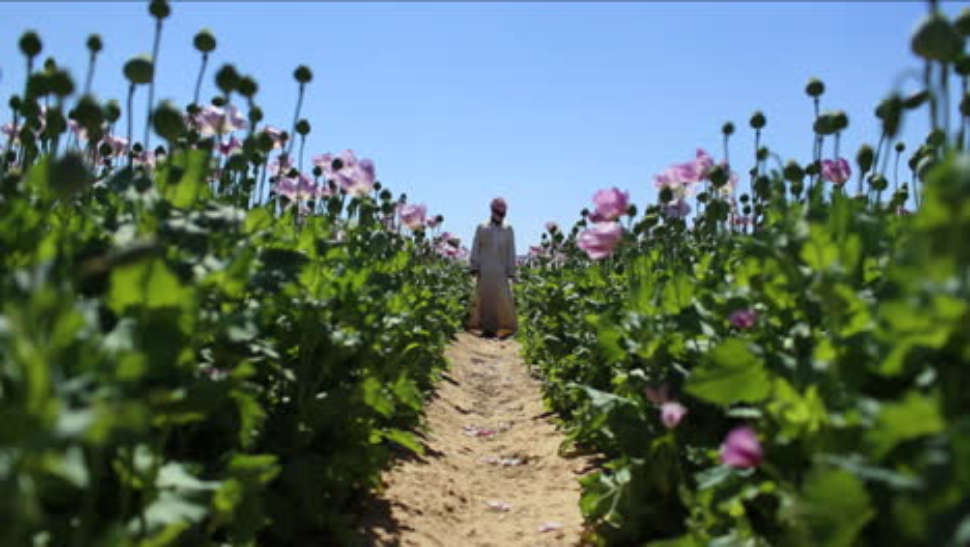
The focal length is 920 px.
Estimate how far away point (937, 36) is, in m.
2.091
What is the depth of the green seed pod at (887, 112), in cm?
279.1
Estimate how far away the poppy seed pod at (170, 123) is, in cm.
266.6
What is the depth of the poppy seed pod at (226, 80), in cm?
319.7
